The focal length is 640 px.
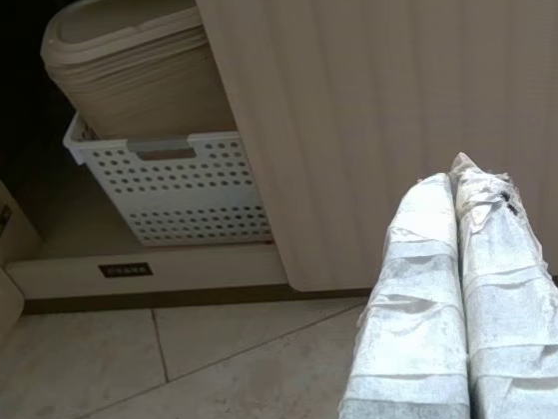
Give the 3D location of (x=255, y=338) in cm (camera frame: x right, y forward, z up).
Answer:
(-2.9, 90.8, -17.9)

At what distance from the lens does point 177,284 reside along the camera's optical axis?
3.099 feet

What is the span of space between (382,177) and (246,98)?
0.18 meters

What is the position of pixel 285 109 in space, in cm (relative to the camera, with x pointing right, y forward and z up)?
(1.1, 68.2, 10.4)

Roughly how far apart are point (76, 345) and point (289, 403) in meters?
0.34

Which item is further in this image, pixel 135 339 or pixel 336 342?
pixel 135 339

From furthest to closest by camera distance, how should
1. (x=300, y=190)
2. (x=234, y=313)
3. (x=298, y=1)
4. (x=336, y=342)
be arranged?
(x=234, y=313) → (x=336, y=342) → (x=300, y=190) → (x=298, y=1)

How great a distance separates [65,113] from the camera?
48.06 inches

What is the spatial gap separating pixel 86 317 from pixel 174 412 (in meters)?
0.23

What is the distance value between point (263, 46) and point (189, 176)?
0.906 feet

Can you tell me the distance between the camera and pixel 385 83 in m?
0.64

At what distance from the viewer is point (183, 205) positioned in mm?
906

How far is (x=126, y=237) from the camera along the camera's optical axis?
0.98 m

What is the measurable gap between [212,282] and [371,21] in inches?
18.58

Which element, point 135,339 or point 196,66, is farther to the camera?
point 135,339

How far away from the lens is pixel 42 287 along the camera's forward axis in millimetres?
985

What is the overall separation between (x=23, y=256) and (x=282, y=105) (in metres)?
0.50

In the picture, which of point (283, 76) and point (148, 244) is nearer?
point (283, 76)

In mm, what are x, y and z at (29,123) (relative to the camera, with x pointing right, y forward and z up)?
(-426, 1225, 150)

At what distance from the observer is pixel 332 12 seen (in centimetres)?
59.8

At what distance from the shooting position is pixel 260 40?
0.63 m

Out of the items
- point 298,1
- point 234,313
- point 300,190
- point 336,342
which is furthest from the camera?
point 234,313

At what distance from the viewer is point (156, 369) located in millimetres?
910
